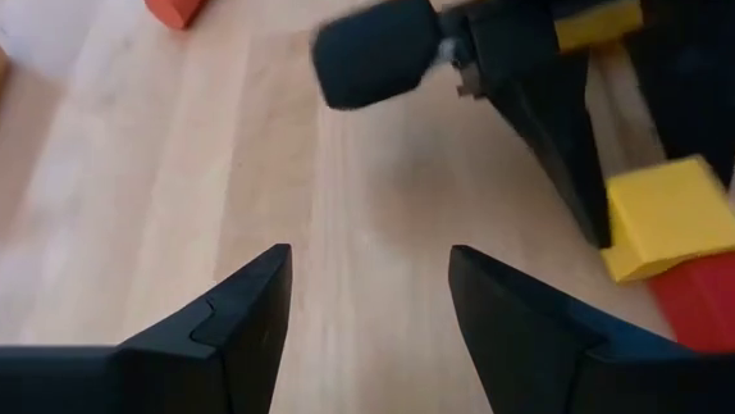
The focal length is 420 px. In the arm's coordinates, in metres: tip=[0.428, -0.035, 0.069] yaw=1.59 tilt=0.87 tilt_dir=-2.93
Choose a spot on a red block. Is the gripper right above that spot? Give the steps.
Red block: at (694, 290)
Where the gripper would land: (396, 326)
Gap right in the picture ≈ 0.096 m
Gap up in the picture ≈ 0.001 m
Picture right, in the arm's axes = (cos(yaw), sin(yaw)) = (cos(1.59), sin(1.59)) = (-0.019, 1.000)
Picture up, in the arm's axes = (-sin(yaw), cos(yaw)) = (-1.000, -0.019)
Move = gap right × picture right + gap up × picture up = 0.096 × (-0.019, 1.000) + 0.001 × (-1.000, -0.019) = (-0.003, 0.096) m
Target = tip + move = (0.428, -0.035) + (-0.003, 0.096) = (0.425, 0.061) m
Distance to move = √((-0.003)² + 0.096²) = 0.096 m
Lined up (within 0.02 m)? 0.096 ≥ 0.02, so no
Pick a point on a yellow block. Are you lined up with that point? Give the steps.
Yellow block: at (675, 224)
Where the gripper would land: (396, 326)
Gap right in the picture ≈ 0.091 m
Gap up in the picture ≈ 0.018 m
Picture right, in the arm's axes = (cos(yaw), sin(yaw)) = (cos(1.59), sin(1.59)) = (-0.019, 1.000)
Picture up, in the arm's axes = (-sin(yaw), cos(yaw)) = (-1.000, -0.019)
Move = gap right × picture right + gap up × picture up = 0.091 × (-0.019, 1.000) + 0.018 × (-1.000, -0.019) = (-0.020, 0.091) m
Target = tip + move = (0.428, -0.035) + (-0.020, 0.091) = (0.408, 0.056) m
Distance to move = √((-0.020)² + 0.091²) = 0.093 m
Lined up (within 0.02 m)? 0.093 ≥ 0.02, so no
